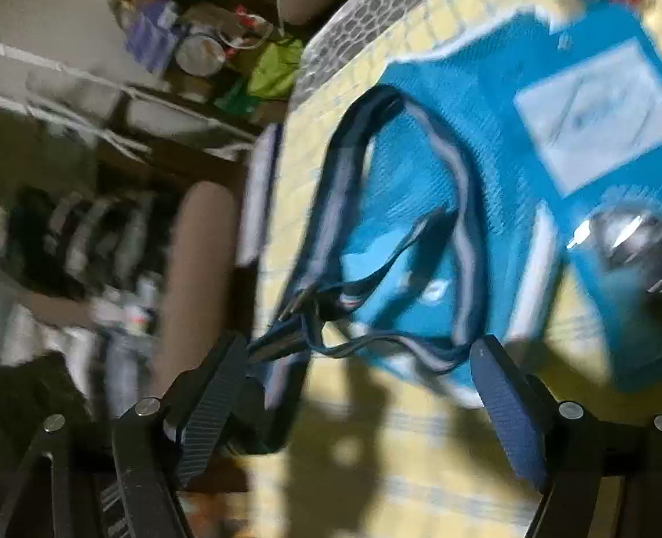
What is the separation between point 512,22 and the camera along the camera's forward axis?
142 mm

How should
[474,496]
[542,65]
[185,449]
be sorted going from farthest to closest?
[474,496]
[542,65]
[185,449]

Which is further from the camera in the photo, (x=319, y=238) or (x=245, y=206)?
(x=245, y=206)

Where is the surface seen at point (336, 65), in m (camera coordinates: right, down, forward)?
(0.004, -0.247, 0.387)

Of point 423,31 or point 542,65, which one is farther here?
point 423,31

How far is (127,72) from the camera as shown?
1.419 m

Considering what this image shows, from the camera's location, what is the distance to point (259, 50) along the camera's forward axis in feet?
3.591

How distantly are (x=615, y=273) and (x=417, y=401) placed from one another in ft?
0.421

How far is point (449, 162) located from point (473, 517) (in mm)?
188

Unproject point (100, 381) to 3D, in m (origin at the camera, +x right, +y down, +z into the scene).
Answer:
(-0.566, 0.283, 0.715)

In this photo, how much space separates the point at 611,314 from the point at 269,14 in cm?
120.8

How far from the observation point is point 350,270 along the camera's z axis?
0.823 ft

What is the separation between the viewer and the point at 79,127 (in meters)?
0.909

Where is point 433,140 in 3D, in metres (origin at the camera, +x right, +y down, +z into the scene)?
(0.058, -0.073, 0.188)

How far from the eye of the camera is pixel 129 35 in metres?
1.318

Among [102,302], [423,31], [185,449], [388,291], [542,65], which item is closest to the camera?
[185,449]

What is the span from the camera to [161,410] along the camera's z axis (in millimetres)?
75

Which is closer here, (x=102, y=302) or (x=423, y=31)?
(x=423, y=31)

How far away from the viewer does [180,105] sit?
43.39 inches

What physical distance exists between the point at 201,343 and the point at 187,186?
42.9 cm

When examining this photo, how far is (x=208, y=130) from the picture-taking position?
132.4 centimetres

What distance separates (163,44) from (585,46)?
1802 mm

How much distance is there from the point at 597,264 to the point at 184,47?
171.8 centimetres
